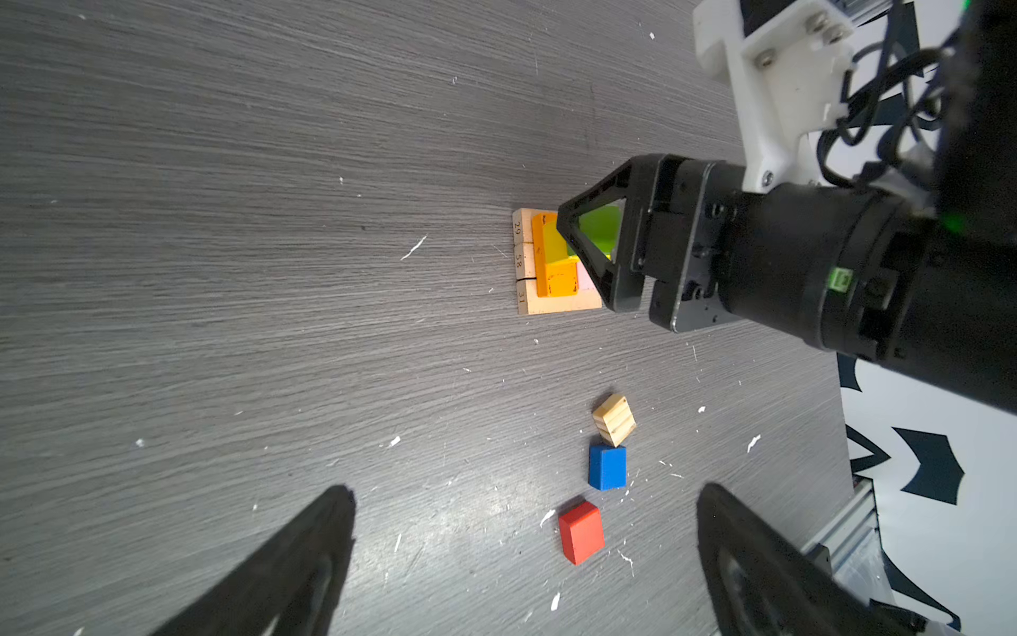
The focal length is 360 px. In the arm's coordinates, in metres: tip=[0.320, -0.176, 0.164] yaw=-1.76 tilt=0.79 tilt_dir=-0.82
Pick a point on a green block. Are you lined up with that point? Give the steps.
Green block: pixel (600, 228)
Spot straight below the gripper: (392, 423)
Offset right in the picture ≈ 0.093 m
Offset up in the picture ≈ 0.108 m
Picture right, in the arm's axes = (cos(yaw), sin(yaw)) = (cos(-1.76), sin(-1.76)) = (-0.188, -0.982)
Picture up, in the arm's axes = (-sin(yaw), cos(yaw)) = (0.982, -0.188)
Move = offset right × picture right + offset up × picture up = 0.093 × (-0.188, -0.982) + 0.108 × (0.982, -0.188) = (0.089, -0.112) m
Goal = tip + move = (0.320, -0.176) + (0.089, -0.112) = (0.409, -0.288) m
Length of the move = √(0.089² + (-0.112)²) = 0.143 m
Lined up (within 0.02 m)? 0.143 ≥ 0.02, so no
